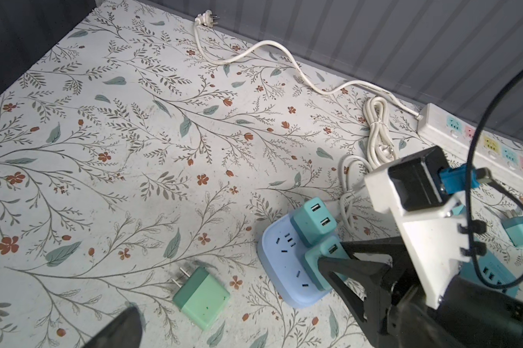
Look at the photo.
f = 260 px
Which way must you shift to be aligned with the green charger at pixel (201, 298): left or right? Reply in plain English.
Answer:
For alignment with the green charger at pixel (201, 298), the direction of travel is left.
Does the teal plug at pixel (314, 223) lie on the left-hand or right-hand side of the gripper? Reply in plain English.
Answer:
To grasp the teal plug at pixel (314, 223), the jaws have to slide right.
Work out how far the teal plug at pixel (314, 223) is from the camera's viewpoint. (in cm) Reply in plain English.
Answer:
From the viewpoint of this photo, the teal plug at pixel (314, 223) is 29 cm away.
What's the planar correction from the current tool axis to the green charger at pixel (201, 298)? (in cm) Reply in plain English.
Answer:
Aligning the claw with the green charger at pixel (201, 298) in the gripper's own frame takes 7 cm left and 14 cm down.
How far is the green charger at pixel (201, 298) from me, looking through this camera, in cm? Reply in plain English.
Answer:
The scene depth at the green charger at pixel (201, 298) is 26 cm.
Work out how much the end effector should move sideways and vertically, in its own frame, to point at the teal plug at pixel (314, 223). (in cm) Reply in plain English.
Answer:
The alignment correction needed for the teal plug at pixel (314, 223) in the gripper's frame is 5 cm right and 9 cm down.
